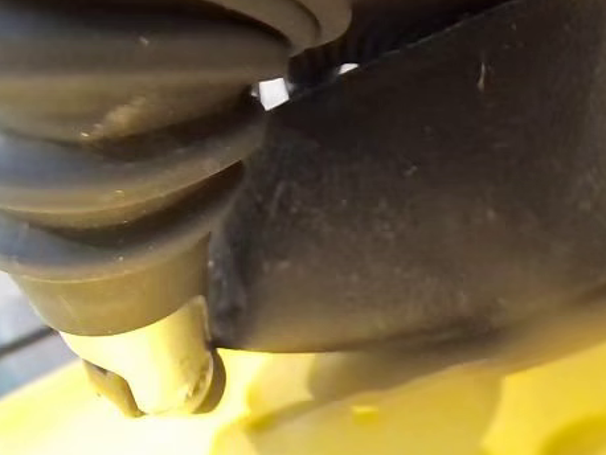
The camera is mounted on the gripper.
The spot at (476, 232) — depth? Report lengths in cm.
9.3
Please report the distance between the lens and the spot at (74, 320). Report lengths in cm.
6.9
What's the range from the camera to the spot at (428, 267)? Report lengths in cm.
9.4
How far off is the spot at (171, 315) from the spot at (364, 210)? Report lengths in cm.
4.5
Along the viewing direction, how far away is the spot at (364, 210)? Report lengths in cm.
8.8
